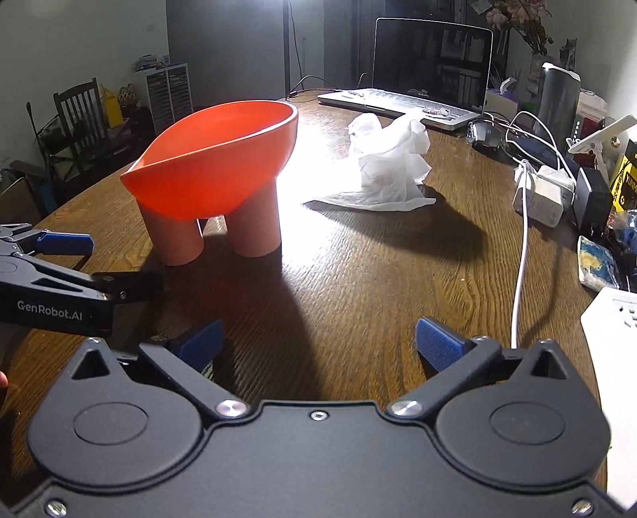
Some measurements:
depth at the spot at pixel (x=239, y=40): 3.009 m
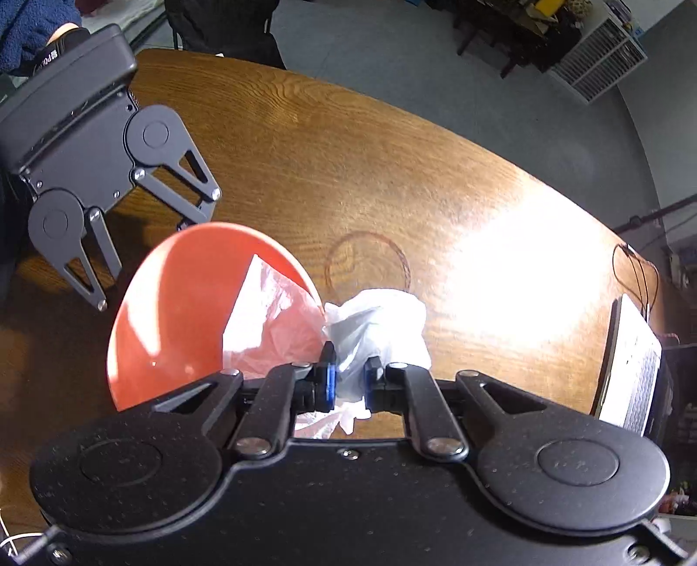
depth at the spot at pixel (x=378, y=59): 1.382 m
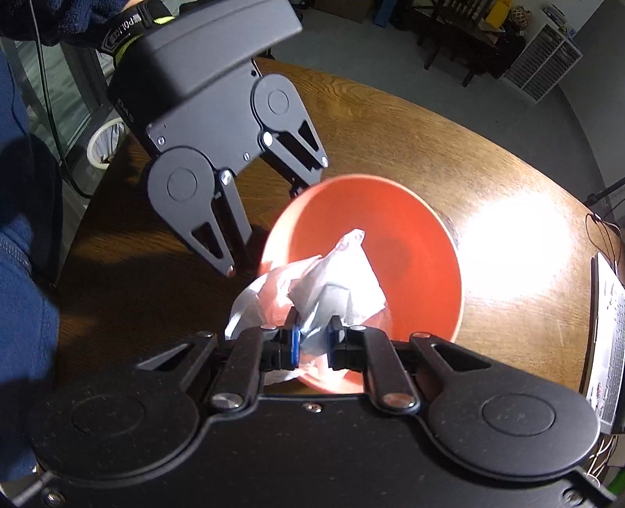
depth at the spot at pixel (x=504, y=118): 1.706 m
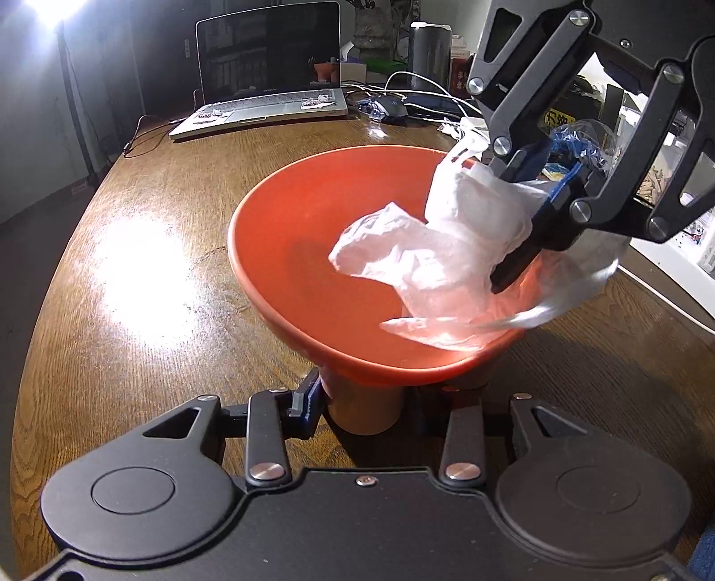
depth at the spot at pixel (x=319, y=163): 0.168 m
